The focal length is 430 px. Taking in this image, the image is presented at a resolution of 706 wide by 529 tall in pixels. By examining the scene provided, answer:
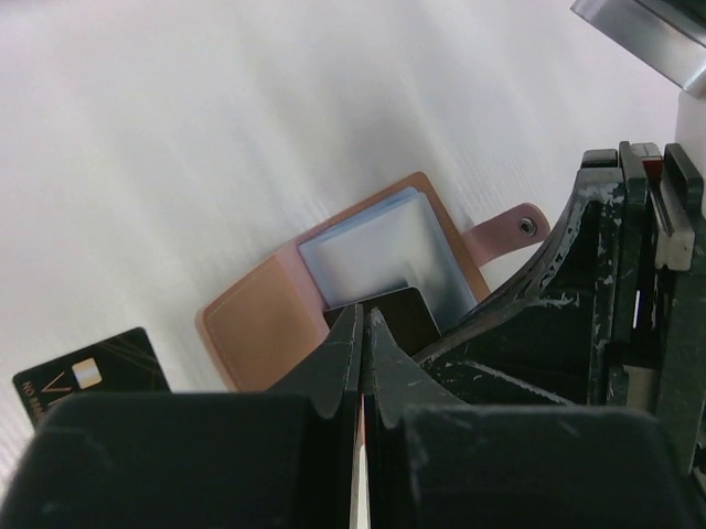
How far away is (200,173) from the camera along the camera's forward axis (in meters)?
0.200

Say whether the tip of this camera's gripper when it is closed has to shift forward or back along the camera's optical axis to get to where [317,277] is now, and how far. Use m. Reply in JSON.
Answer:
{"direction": "forward", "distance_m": 0.062}

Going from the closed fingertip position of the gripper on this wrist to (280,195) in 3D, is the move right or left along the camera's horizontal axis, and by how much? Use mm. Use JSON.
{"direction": "left", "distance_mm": 39}

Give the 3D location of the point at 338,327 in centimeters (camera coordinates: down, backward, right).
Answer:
(1.8, -12.2, -0.6)

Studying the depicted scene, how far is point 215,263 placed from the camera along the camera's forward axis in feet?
0.660

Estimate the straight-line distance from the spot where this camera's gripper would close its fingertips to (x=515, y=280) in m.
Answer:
0.063

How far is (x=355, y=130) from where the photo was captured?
0.223 m

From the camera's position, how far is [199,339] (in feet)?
0.650

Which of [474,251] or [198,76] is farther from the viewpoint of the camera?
[474,251]

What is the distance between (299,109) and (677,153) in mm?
160

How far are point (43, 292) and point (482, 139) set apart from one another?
0.231m

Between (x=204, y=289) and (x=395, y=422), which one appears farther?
(x=204, y=289)

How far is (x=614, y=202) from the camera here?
0.110 metres

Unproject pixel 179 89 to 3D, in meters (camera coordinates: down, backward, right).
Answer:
(-0.081, -0.198, -0.083)

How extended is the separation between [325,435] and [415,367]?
52mm

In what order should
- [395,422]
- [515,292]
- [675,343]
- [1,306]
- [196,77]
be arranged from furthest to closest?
[196,77] > [1,306] > [515,292] > [675,343] > [395,422]

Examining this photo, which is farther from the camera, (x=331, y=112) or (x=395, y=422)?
(x=331, y=112)

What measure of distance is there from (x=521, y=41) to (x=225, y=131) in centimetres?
18.4

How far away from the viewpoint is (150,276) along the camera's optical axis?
7.59 inches

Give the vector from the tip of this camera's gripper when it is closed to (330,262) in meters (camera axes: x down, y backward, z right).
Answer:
(-0.020, -0.063, -0.015)

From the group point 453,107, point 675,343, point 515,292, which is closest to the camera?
point 675,343

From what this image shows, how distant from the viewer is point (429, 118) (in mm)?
237

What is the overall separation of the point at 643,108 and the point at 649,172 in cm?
20.7

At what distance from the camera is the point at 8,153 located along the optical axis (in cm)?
17.8

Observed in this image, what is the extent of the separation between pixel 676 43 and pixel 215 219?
0.177 m

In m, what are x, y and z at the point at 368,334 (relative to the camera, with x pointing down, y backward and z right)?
(0.019, -0.117, 0.003)

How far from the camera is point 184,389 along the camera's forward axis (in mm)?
195
